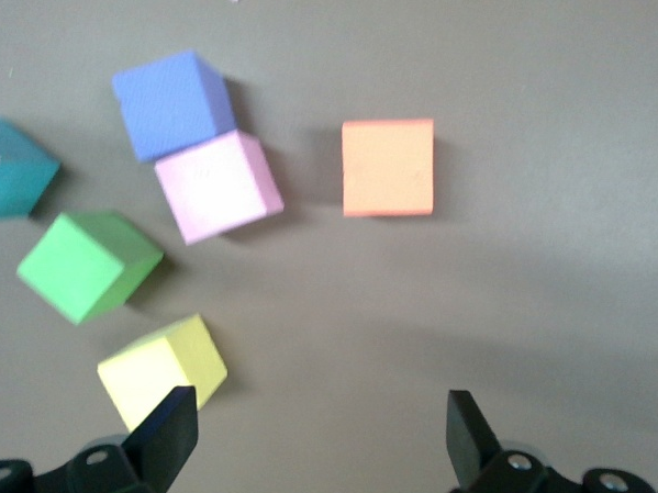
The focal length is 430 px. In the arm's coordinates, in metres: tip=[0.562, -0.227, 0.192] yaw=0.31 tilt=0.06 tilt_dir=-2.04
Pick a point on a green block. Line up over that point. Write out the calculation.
Green block: at (88, 264)
Spot straight below the gripper: (347, 292)
Gap right in the picture ≈ -0.186 m
Gap up in the picture ≈ 0.036 m
Picture right, in the arm's axes = (cos(yaw), sin(yaw)) = (cos(0.31), sin(0.31)) = (0.952, 0.305)
Picture up, in the arm's axes = (-sin(yaw), cos(yaw)) = (-0.305, 0.952)
Move = gap right * picture right + gap up * picture up = -0.186 * (0.952, 0.305) + 0.036 * (-0.305, 0.952) = (-0.188, -0.022) m
New position = tip + move = (0.562, -0.227) + (-0.188, -0.022) = (0.374, -0.249) m
Length of the move = sqrt((-0.188)^2 + (-0.022)^2) = 0.189 m
Lined up already (within 0.02 m)? 0.189 >= 0.02, so no
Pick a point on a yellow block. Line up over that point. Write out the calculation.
Yellow block: at (160, 370)
Spot straight below the gripper: (347, 292)
Gap right in the picture ≈ -0.140 m
Gap up in the picture ≈ -0.046 m
Picture right, in the arm's axes = (cos(yaw), sin(yaw)) = (cos(0.31), sin(0.31)) = (0.952, 0.305)
Picture up, in the arm's axes = (-sin(yaw), cos(yaw)) = (-0.305, 0.952)
Move = gap right * picture right + gap up * picture up = -0.140 * (0.952, 0.305) + (-0.046) * (-0.305, 0.952) = (-0.119, -0.086) m
New position = tip + move = (0.562, -0.227) + (-0.119, -0.086) = (0.443, -0.313) m
Length of the move = sqrt((-0.119)^2 + (-0.086)^2) = 0.147 m
Lined up already (within 0.02 m)? 0.147 >= 0.02, so no
